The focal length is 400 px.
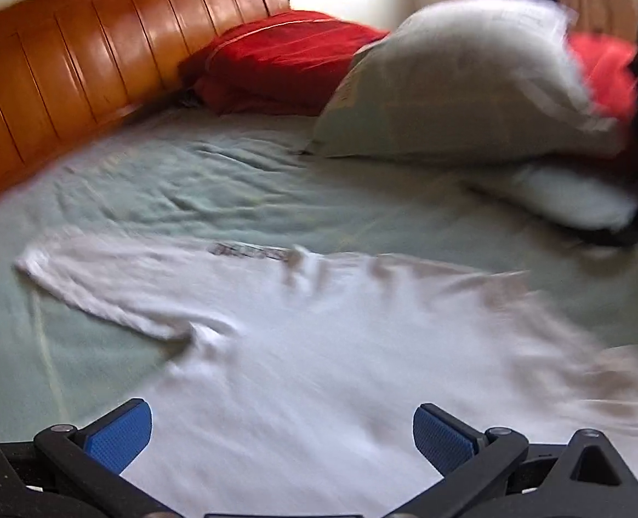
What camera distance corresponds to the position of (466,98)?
1.552 ft

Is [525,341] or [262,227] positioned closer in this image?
[525,341]

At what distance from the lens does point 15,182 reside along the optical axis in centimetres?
89.8

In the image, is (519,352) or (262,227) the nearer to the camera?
(519,352)

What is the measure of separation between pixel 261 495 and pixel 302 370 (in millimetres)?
93

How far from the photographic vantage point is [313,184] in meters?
0.528

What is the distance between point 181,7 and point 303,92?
74.2 centimetres

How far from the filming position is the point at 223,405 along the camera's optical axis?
24.9 centimetres

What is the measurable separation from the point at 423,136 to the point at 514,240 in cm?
21.3

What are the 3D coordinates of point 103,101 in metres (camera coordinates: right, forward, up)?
(-0.631, 1.045, 0.500)

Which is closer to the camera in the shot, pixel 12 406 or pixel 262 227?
pixel 12 406

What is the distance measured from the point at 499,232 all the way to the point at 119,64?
1.181 metres

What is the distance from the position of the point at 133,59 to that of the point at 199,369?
3.858 feet

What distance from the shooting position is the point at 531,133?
0.429m

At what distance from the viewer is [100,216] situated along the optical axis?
0.555 metres

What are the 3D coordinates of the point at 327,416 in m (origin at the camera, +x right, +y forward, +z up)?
(0.006, 0.233, -0.094)

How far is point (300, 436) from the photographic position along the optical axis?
22.3 centimetres

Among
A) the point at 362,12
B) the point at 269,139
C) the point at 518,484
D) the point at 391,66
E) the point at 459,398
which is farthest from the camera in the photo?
the point at 362,12

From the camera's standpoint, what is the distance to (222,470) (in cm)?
20.9

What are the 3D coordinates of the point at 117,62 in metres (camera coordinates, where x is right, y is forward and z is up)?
(-0.596, 1.042, 0.628)

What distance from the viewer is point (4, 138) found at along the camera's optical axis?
33.60 inches

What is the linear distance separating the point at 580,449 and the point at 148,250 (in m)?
0.451

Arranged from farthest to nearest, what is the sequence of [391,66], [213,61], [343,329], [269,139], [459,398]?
1. [213,61]
2. [269,139]
3. [391,66]
4. [343,329]
5. [459,398]
